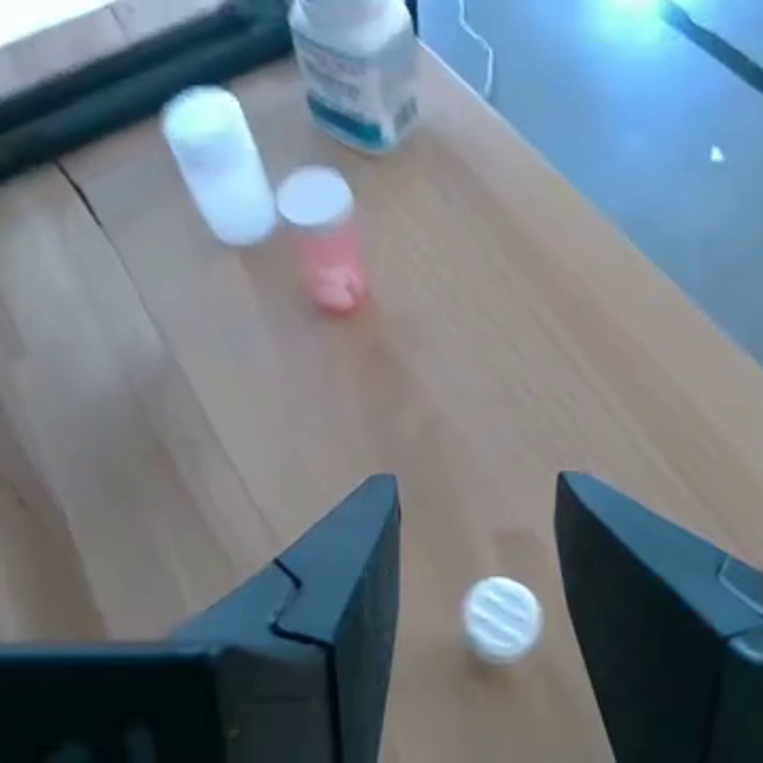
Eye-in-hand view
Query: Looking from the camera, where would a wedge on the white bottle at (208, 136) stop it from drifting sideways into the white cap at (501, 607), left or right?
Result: right
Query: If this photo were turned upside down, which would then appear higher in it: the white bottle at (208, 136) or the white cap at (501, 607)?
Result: the white cap
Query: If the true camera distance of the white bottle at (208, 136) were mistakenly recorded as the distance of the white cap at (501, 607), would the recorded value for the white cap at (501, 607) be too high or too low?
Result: too high
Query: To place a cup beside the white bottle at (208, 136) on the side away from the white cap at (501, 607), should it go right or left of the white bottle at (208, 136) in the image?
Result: left
